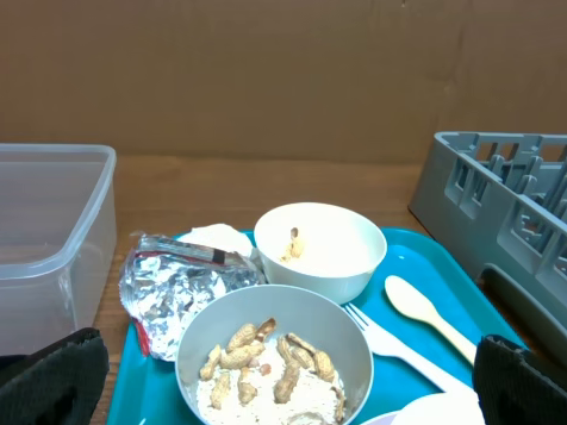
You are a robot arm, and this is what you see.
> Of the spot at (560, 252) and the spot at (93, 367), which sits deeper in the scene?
The spot at (560, 252).
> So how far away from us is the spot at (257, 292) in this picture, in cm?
28.5 centimeters.
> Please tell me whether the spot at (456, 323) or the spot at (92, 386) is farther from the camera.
The spot at (456, 323).
